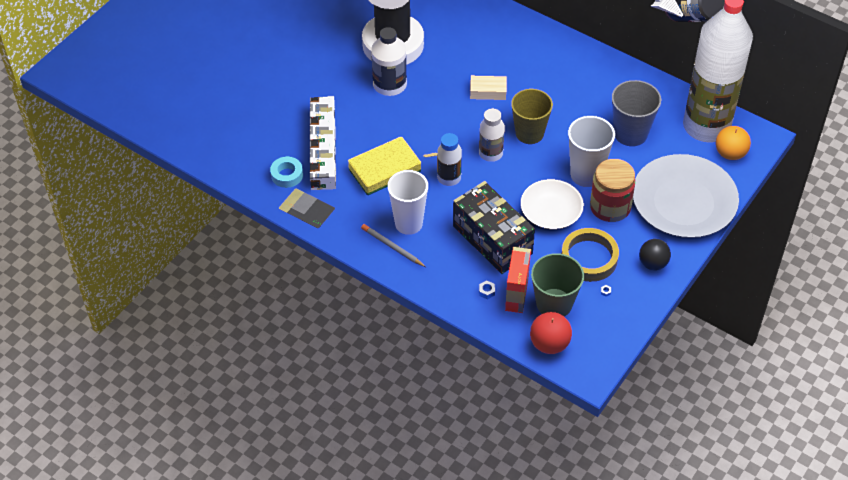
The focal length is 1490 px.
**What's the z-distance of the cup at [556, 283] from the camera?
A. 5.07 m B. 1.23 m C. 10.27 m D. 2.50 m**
D

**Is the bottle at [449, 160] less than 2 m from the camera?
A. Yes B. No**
B

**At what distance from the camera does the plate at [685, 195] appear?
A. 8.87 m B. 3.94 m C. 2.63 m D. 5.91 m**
C

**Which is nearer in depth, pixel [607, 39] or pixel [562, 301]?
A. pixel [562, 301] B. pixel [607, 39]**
A

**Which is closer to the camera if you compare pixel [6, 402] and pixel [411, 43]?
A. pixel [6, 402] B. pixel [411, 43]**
B

